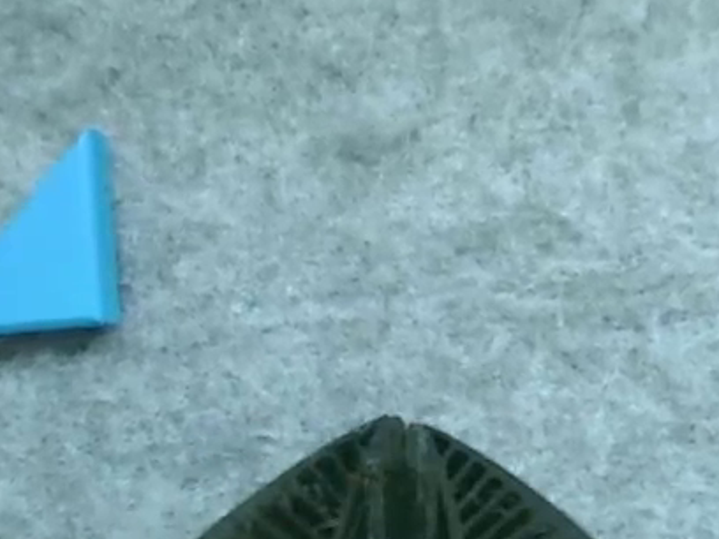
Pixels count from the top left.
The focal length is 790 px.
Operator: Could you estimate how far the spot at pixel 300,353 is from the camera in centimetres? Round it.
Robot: The depth is 15cm.
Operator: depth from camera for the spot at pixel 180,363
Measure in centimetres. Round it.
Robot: That's 15cm.
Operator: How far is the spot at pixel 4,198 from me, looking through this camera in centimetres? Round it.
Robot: Its depth is about 16cm.
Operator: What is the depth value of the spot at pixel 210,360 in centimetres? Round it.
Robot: It's roughly 15cm from the lens.
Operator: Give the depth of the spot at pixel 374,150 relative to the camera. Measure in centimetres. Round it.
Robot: It's about 15cm away.
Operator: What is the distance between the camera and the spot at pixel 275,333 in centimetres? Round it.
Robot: Its depth is about 15cm.
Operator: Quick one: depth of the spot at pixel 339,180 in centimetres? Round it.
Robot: Around 15cm.
